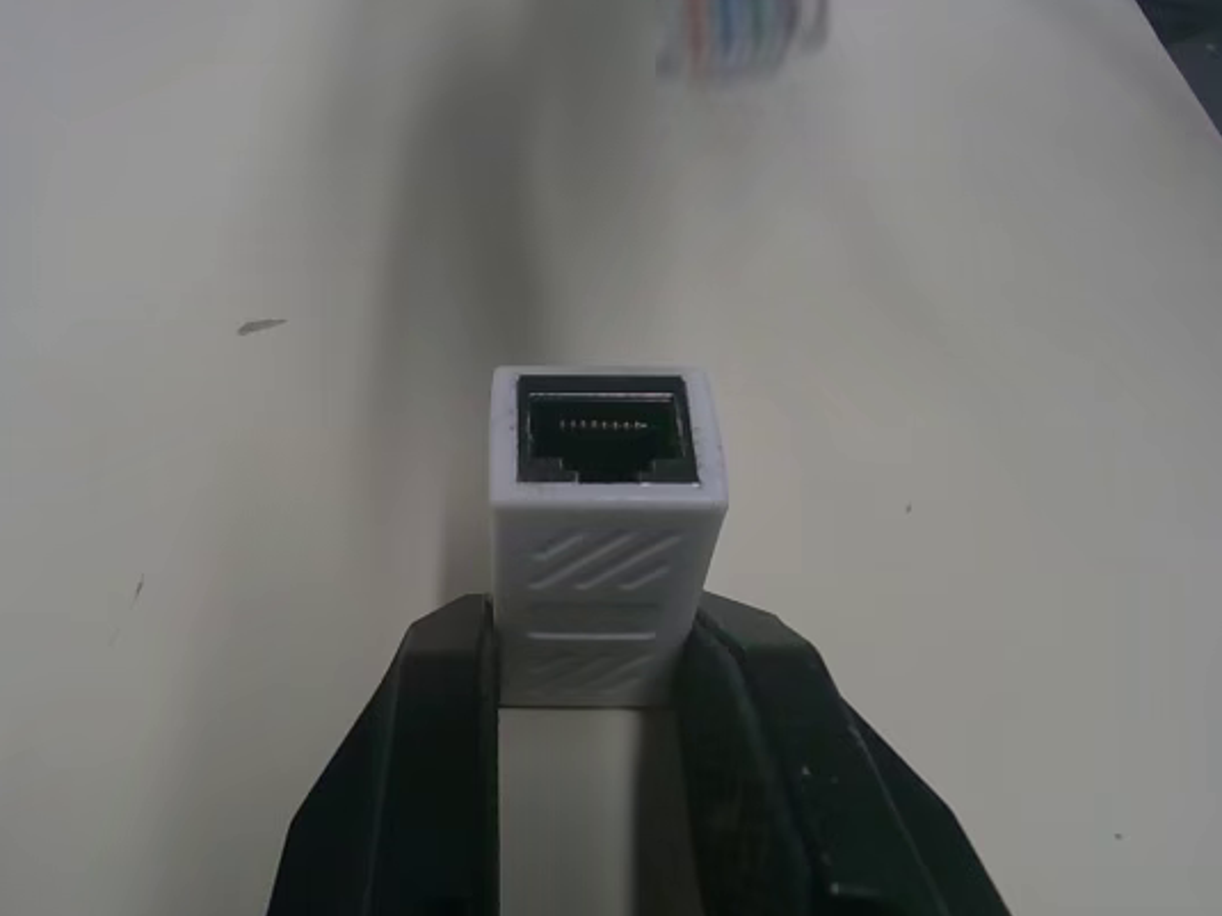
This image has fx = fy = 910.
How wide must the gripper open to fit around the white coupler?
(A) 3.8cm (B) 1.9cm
B
